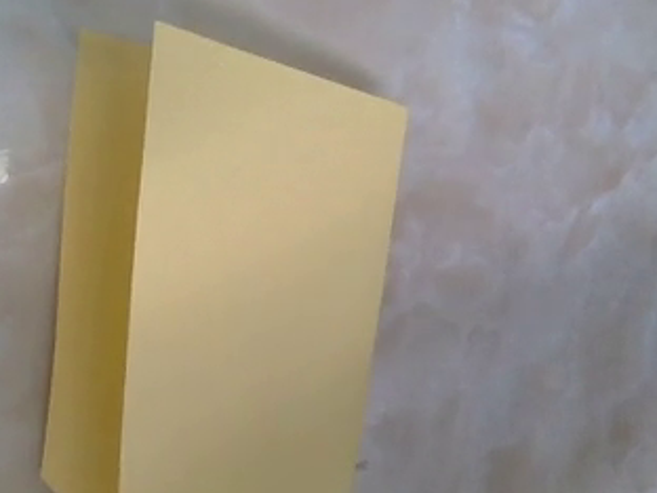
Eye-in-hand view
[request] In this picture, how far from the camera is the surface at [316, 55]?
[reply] 0.219 metres
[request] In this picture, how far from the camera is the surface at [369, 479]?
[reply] 0.253 metres
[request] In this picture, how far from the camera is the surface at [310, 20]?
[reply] 0.216 metres
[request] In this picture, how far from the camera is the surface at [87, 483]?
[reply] 0.162 metres
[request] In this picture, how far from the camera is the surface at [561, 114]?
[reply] 0.301 metres
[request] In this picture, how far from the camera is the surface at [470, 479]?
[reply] 0.290 metres
